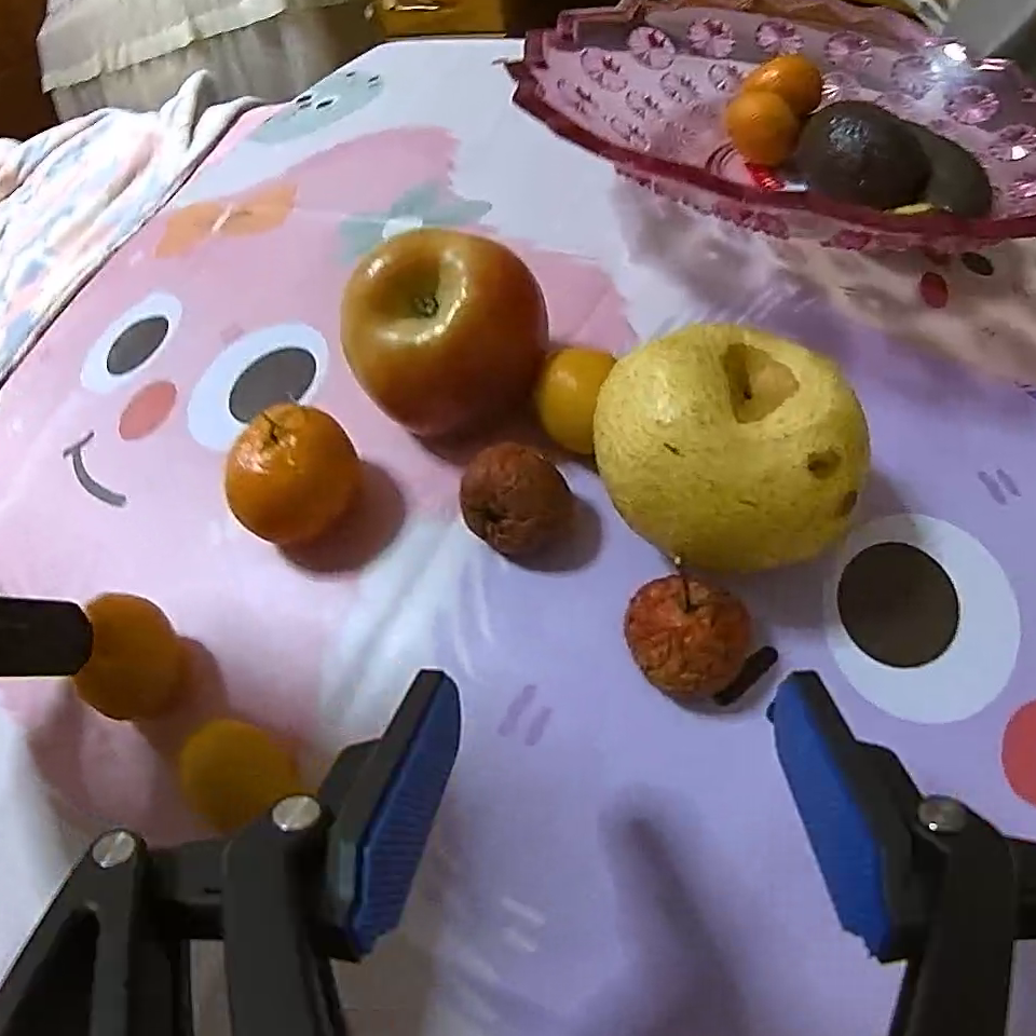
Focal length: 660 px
**Question:** Would a leftward swipe starting at the tiny orange fruit near column 292, row 472, as seen by the camera, head toward the yellow pear? Answer in JSON.
**Answer:** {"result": "no"}

**Question:** Reading this image like a line of English text, which would you reach first, the yellow pear or the tiny orange fruit near column 292, row 472? Answer in JSON.
**Answer:** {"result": "the tiny orange fruit"}

